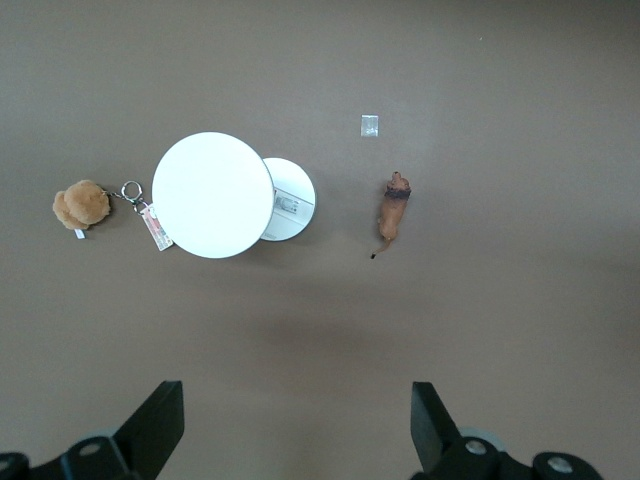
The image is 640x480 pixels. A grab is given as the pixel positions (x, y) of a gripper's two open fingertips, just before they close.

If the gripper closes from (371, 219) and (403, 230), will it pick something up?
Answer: Yes

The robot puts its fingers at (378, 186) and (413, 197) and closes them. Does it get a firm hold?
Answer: Yes

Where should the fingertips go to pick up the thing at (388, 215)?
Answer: [[375, 204], [410, 211]]

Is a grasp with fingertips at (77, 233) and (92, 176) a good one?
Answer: Yes

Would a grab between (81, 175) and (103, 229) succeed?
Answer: Yes

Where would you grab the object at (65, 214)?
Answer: [[84, 177], [86, 232]]

